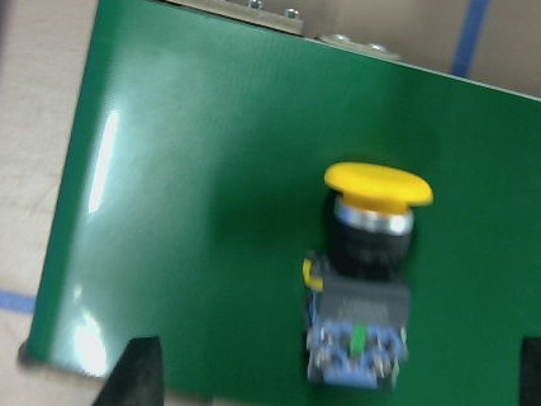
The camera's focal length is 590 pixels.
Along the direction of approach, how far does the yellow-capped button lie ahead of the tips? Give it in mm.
65 millimetres.

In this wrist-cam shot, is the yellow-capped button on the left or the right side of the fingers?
I'd say right.

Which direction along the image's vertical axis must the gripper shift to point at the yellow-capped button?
Go up.

